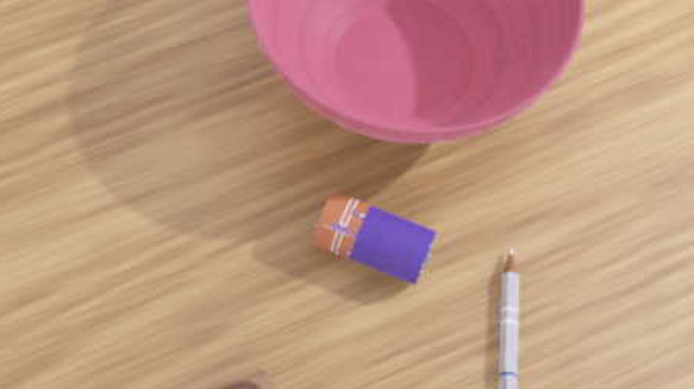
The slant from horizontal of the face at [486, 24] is 44°.
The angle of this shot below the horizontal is 62°.
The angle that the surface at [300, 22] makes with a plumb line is 45°.
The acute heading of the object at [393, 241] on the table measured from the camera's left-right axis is 22°.
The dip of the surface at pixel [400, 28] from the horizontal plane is 0°.
